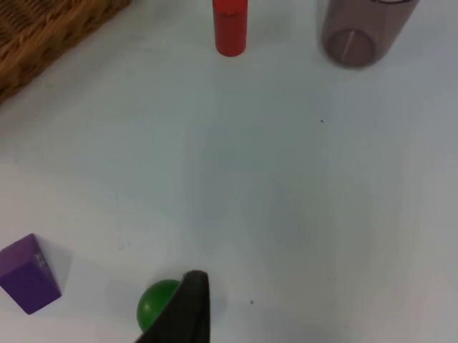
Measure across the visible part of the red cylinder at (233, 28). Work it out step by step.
Actual span ~ 2.8 cm
Edge pixels: (215, 28), (247, 28)
Span in the image = 247 - 215 = 32 px
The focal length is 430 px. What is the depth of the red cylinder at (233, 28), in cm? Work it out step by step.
Distance = focal length * actual span / span in the image = 430 * 2.8 / 32 = 37.6 cm
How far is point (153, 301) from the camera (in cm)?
30.7
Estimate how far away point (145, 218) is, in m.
0.362
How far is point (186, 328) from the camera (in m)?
0.085
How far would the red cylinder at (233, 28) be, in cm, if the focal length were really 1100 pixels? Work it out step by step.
Distance = focal length * actual span / span in the image = 1100 * 2.8 / 32 = 96.2 cm
